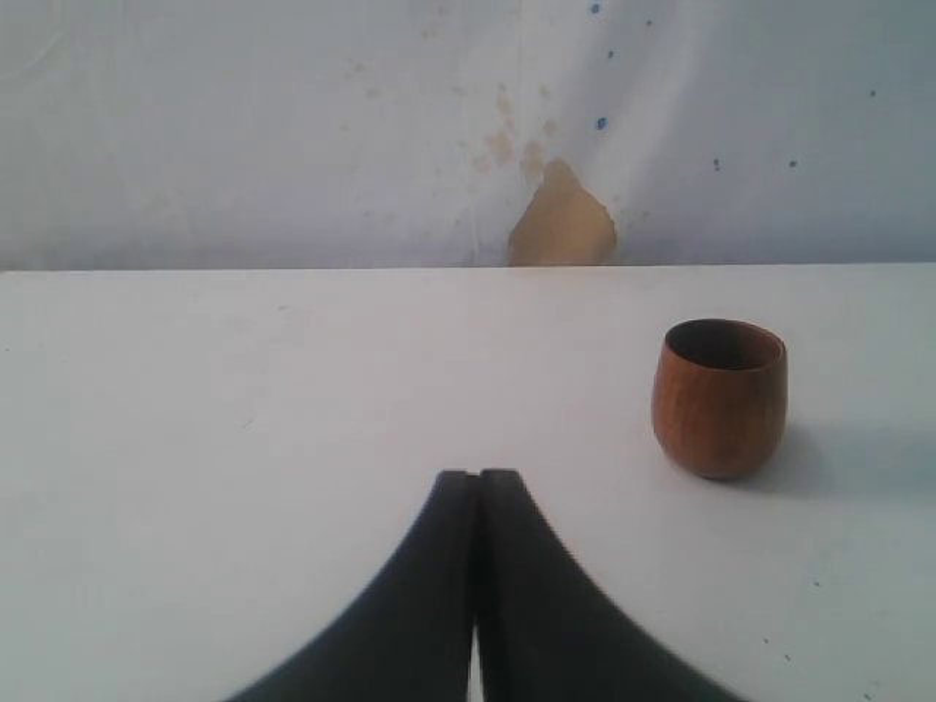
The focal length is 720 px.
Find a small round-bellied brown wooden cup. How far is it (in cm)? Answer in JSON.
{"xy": [720, 386], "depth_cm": 37.8}
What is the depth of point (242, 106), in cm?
65.7
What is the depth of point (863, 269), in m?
0.653
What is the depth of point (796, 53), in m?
0.587
